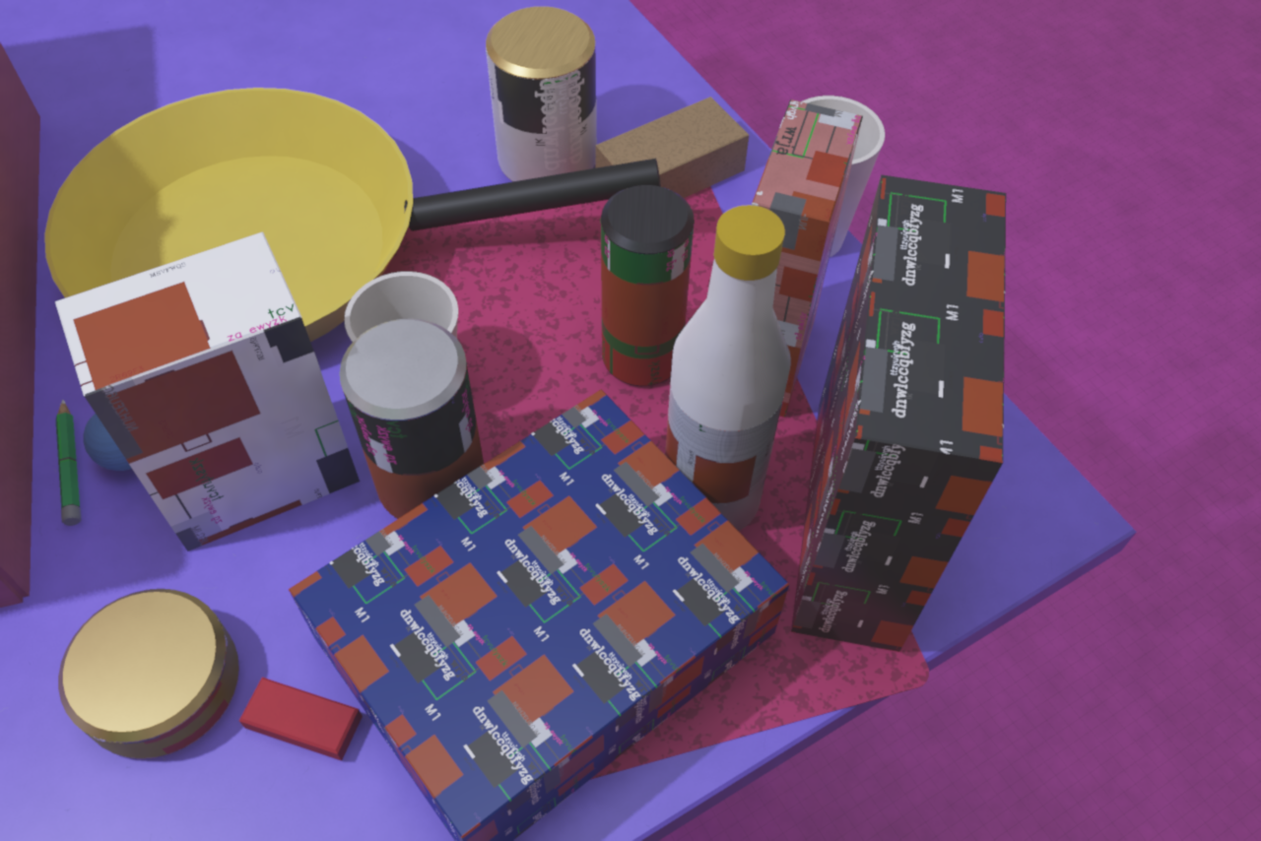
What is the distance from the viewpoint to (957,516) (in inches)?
20.03

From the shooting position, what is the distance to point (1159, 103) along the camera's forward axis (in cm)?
219.2

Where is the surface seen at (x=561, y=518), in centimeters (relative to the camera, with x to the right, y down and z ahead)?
(-3.7, 5.3, 60.7)

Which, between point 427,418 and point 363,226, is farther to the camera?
point 363,226

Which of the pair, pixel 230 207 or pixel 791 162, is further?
pixel 230 207

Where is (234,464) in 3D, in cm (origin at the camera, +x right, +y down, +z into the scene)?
(-21.8, 2.4, 62.4)

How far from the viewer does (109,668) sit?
58.8cm

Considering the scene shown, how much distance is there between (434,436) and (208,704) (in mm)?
181

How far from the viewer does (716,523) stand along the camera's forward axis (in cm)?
60.7

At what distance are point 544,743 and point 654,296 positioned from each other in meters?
0.26

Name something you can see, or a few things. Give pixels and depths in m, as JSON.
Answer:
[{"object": "box", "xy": [540, 617], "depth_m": 0.575}]

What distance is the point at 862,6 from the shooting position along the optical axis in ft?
7.70

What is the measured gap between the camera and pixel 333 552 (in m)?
0.67

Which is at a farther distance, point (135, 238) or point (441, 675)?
point (135, 238)

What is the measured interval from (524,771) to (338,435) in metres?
0.23

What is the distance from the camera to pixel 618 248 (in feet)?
2.07

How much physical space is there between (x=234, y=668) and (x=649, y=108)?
520 mm

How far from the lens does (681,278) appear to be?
2.158 ft
